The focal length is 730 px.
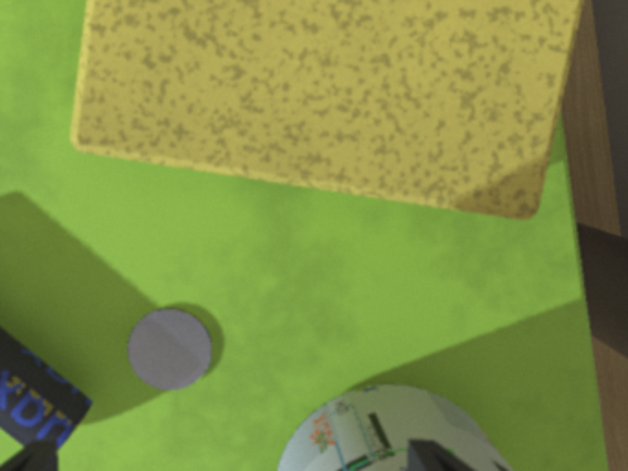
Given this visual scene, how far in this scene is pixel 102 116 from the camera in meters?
0.159

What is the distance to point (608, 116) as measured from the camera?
0.857 m

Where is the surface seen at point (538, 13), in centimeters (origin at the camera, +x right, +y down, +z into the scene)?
(4.9, -4.9, 16.7)

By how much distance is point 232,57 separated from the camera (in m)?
0.161

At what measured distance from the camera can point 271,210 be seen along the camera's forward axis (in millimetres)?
209

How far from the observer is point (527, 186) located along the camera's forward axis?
0.173 m

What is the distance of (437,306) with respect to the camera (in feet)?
0.720

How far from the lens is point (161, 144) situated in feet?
0.532

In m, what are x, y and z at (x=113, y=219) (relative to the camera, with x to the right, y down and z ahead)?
(-0.057, -0.004, 0.204)

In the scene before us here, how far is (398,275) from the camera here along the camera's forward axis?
0.710 ft

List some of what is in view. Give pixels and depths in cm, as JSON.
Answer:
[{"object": "coin", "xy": [170, 348], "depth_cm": 21.1}, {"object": "sponge", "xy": [334, 32], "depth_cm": 16.2}]

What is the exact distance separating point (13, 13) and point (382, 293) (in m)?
0.130
